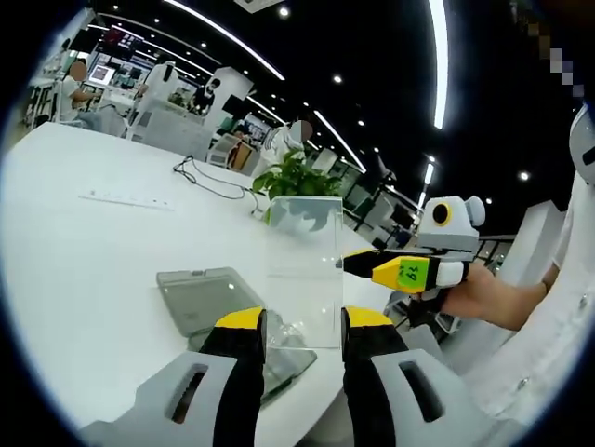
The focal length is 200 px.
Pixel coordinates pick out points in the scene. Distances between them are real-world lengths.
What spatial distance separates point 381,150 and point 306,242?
5436mm

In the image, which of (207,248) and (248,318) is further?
(207,248)

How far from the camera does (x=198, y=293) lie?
0.27 metres

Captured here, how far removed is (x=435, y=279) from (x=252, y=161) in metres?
4.83

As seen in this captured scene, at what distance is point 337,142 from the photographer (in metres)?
5.27

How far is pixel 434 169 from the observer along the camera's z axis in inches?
145.40

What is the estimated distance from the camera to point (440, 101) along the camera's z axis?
1.58 meters

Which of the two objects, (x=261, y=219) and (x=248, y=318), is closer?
(x=248, y=318)

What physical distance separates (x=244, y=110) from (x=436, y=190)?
509.0 cm

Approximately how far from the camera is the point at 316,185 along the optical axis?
692 millimetres

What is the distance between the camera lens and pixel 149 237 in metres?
0.31

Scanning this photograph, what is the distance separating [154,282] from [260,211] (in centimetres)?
61.8

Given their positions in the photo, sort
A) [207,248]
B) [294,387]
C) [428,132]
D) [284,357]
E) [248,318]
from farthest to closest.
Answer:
[428,132] > [207,248] > [284,357] > [294,387] > [248,318]

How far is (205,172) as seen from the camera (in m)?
0.89

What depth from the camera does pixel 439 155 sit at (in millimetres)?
3168

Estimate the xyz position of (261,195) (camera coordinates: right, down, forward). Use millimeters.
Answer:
(-231, -157, 1111)

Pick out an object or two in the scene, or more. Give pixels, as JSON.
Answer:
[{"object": "clear divider", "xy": [302, 270]}]

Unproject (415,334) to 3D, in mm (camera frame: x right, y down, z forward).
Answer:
(245, 243, 320)
